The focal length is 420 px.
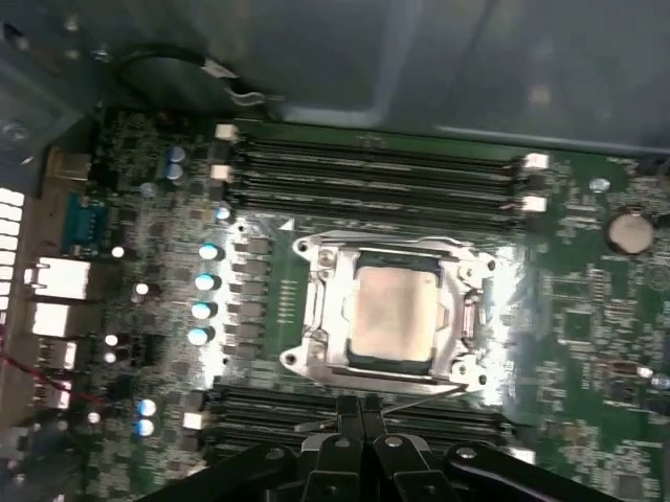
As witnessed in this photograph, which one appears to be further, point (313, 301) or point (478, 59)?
point (313, 301)

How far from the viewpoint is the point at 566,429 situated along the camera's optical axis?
20.0 cm

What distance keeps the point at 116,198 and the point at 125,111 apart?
4.6cm

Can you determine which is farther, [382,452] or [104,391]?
[104,391]

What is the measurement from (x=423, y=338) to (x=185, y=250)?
124 millimetres

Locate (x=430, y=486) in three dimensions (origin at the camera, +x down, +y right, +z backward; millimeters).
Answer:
(49, 21, -88)

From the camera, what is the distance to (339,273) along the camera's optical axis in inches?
7.91

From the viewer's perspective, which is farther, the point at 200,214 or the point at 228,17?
the point at 200,214

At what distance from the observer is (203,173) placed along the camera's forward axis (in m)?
0.212

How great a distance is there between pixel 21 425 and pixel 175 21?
179mm

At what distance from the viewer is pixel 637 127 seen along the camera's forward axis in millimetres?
183

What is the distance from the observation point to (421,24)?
0.130 m

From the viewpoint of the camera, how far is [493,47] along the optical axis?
138 millimetres

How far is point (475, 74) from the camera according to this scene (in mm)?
156

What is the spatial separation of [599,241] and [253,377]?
0.607 ft

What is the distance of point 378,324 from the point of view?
0.197 meters

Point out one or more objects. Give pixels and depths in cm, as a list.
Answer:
- locking lever (439, 394): 19.9 cm
- cpu cover (461, 303): 19.9 cm
- motherboard (586, 315): 20.4 cm

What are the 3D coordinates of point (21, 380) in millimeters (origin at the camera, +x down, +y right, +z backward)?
(54, -136, -179)
